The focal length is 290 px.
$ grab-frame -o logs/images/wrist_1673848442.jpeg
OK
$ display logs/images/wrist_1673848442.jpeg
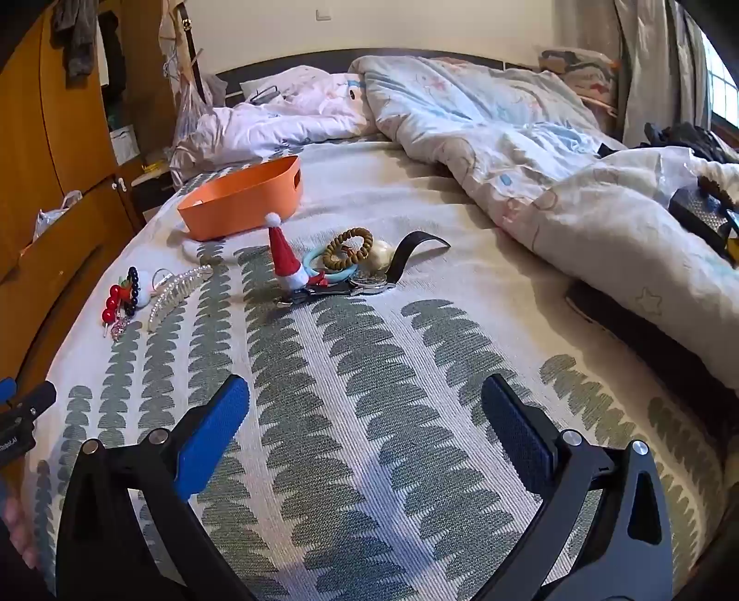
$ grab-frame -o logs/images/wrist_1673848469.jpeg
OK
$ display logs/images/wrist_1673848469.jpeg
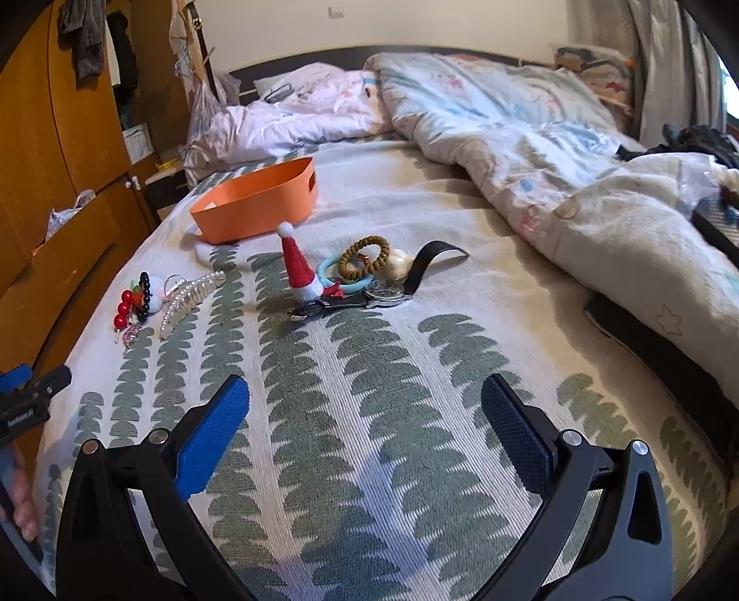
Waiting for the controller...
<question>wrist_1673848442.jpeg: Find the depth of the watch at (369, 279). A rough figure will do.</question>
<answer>about 268 mm</answer>
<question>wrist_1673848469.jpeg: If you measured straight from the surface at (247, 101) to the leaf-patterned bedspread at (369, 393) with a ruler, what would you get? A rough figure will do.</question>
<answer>about 1599 mm</answer>
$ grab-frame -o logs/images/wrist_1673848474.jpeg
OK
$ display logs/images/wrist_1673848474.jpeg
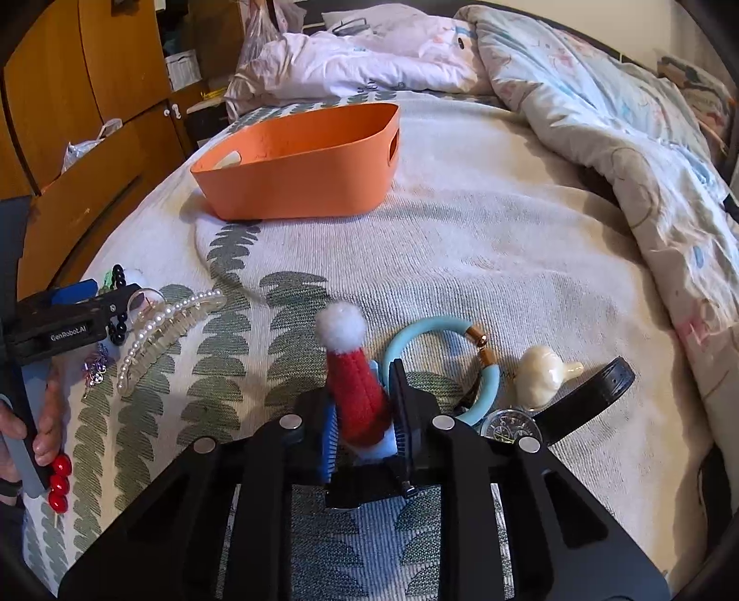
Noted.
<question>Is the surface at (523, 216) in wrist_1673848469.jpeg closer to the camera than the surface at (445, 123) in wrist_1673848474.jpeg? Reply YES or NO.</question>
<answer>YES</answer>
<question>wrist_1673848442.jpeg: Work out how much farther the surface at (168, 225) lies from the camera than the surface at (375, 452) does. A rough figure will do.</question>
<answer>about 300 mm</answer>
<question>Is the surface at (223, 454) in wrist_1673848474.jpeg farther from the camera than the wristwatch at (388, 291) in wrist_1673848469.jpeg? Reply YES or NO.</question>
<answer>NO</answer>
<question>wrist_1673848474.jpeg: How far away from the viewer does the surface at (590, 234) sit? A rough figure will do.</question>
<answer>about 199 mm</answer>
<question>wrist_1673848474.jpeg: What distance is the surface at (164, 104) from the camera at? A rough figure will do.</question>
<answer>about 877 mm</answer>
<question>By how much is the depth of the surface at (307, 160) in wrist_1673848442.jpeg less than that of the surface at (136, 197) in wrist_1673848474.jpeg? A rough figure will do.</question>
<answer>141 mm</answer>
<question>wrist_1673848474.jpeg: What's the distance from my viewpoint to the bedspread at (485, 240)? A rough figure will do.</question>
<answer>about 208 mm</answer>
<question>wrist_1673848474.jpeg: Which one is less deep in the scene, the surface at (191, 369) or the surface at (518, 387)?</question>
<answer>the surface at (518, 387)</answer>
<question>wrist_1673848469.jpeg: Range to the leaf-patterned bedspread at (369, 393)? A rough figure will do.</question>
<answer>about 176 mm</answer>
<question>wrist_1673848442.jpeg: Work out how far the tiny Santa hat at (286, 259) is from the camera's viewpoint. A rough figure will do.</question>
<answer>about 243 mm</answer>
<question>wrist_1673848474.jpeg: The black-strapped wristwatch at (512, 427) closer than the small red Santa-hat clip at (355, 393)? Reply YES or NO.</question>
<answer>NO</answer>
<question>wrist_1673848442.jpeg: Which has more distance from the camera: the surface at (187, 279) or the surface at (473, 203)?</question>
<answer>the surface at (473, 203)</answer>
